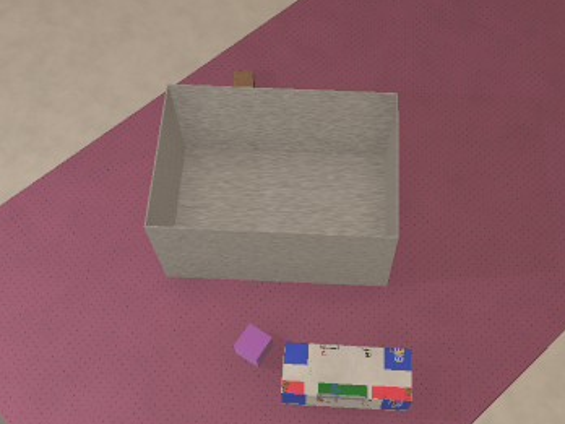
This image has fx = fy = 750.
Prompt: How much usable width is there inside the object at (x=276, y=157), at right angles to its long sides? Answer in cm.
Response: 20.8

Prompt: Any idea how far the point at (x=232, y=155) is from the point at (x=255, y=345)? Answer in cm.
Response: 31.2

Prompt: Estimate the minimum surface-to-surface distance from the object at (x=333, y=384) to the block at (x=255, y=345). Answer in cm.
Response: 2.1

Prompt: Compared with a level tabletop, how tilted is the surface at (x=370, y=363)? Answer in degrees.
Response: 0

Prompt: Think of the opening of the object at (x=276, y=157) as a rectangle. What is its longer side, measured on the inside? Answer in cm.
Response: 30.4

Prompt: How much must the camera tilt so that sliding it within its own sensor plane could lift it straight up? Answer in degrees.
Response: 63

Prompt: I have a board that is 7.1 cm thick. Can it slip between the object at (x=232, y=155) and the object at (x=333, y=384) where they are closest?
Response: Yep

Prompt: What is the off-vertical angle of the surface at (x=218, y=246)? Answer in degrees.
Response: 0

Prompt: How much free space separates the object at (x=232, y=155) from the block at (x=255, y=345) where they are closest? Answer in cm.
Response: 7.4

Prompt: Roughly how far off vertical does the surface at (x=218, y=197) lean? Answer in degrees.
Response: 90

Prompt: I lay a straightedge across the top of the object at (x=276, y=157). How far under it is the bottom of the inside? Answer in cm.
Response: 15.6

